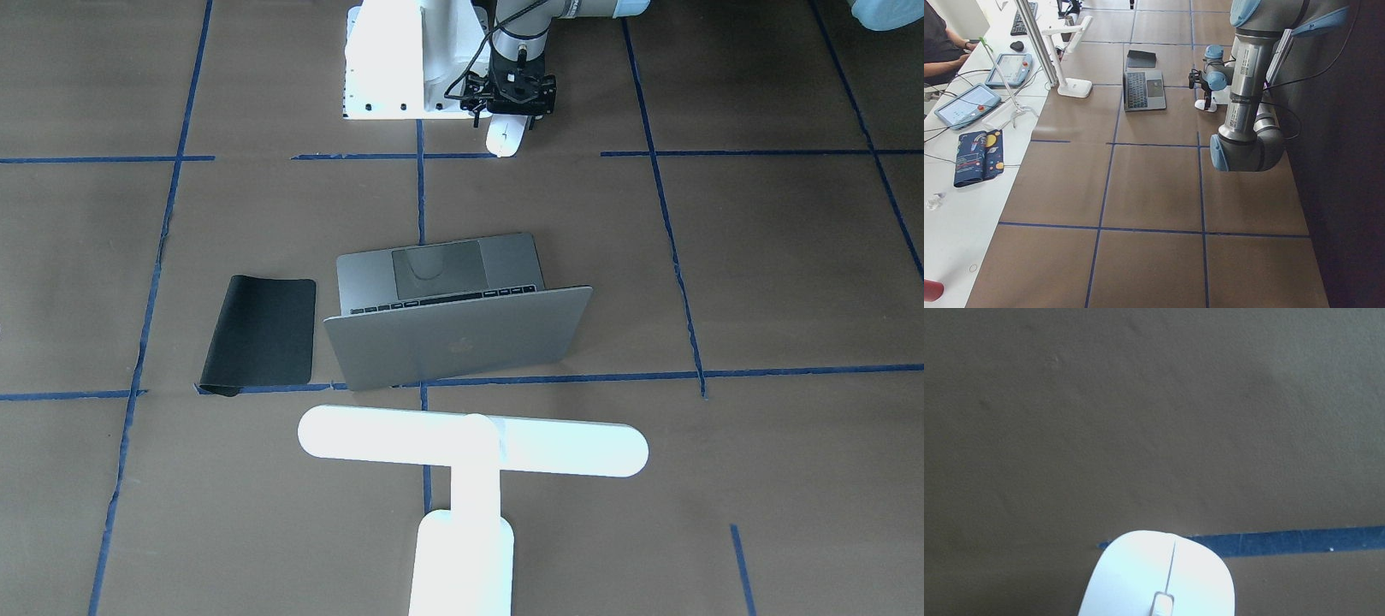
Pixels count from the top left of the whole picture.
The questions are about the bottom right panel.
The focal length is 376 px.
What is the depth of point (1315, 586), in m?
0.16
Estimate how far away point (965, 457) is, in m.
0.15
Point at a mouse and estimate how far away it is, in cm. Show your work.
Position in the image: (1154, 606)
Opposite edges: (1083, 596), (1234, 596)
Size in pixels = 1234 - 1083 = 151 px
Physical size ~ 5.4 cm
Depth = focal length * physical size / size in pixels = 376 * 5.4 / 151 = 13.4 cm
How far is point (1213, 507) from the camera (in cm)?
15.7
